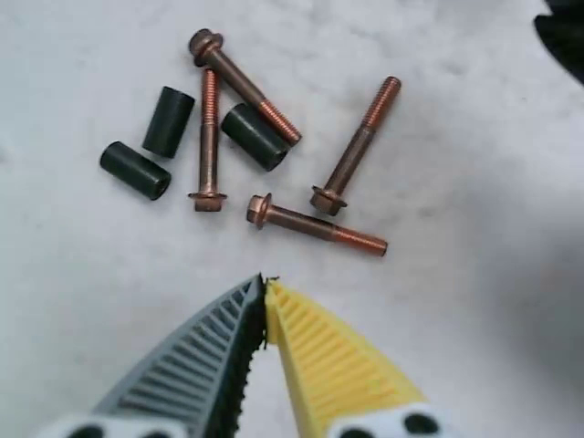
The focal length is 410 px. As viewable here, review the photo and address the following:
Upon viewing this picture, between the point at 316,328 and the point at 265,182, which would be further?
the point at 265,182

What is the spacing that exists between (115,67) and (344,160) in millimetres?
145

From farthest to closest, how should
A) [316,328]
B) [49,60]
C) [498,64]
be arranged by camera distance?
[49,60] > [498,64] > [316,328]

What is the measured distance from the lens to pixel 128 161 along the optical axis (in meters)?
0.228

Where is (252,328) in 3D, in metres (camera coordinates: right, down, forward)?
(-0.011, 0.030, 0.114)

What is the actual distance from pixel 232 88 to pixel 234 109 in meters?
0.017

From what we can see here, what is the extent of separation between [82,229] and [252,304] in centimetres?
17.7

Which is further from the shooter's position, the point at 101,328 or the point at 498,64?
the point at 101,328

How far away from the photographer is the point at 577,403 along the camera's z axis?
0.671 feet

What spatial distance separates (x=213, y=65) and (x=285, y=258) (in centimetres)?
11.1

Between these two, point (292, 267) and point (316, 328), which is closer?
point (316, 328)

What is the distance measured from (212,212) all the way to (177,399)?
155 mm

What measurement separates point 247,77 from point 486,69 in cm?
12.1

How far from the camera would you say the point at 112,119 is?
242 mm

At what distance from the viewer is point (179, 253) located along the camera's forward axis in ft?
0.784

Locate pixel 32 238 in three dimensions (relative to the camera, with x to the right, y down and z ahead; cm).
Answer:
(-16.3, 1.0, 25.8)

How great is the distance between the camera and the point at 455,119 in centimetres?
20.4

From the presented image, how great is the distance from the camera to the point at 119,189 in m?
0.244

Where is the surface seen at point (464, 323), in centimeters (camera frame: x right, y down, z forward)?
(8.7, 5.2, 21.1)

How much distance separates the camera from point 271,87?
22.2cm

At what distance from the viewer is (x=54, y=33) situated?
24.5 cm

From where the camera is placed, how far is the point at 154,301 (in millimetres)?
244

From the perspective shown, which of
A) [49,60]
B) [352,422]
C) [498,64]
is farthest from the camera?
[49,60]
